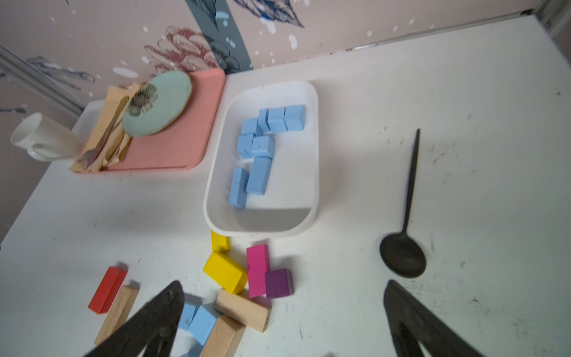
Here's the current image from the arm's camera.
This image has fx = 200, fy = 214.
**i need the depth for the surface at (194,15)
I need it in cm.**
43.1

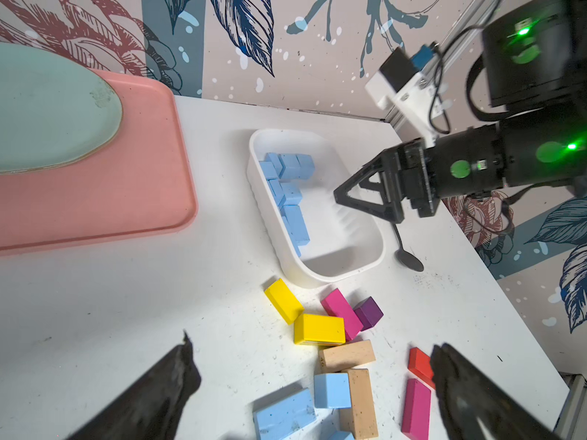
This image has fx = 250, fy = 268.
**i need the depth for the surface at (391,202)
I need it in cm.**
22.8

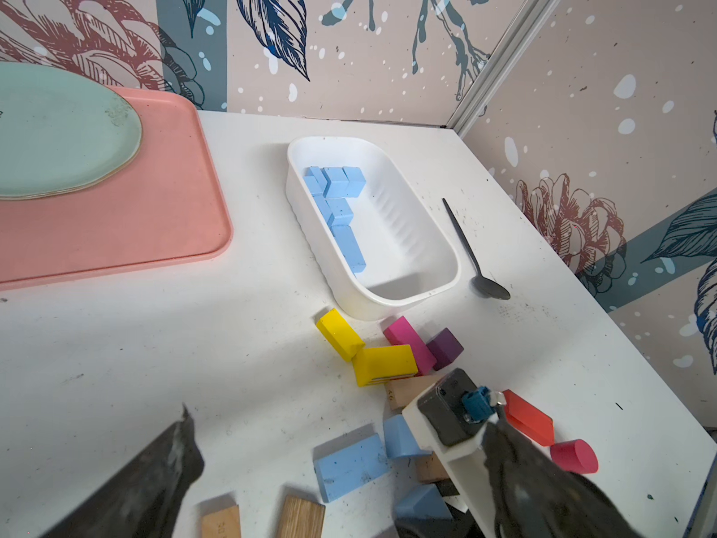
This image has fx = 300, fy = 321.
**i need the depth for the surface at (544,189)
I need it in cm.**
68.0

